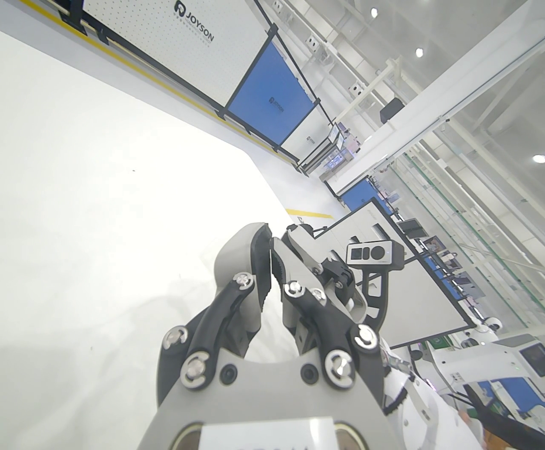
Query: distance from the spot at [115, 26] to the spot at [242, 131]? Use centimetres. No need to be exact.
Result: 150 centimetres
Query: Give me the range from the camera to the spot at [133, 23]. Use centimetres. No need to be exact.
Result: 137 centimetres
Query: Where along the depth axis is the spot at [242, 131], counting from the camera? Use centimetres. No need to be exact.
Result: 263 centimetres
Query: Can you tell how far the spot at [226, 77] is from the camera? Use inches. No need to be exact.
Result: 78 inches
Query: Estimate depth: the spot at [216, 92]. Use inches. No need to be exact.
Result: 81 inches
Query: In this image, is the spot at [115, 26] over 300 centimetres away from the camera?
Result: no
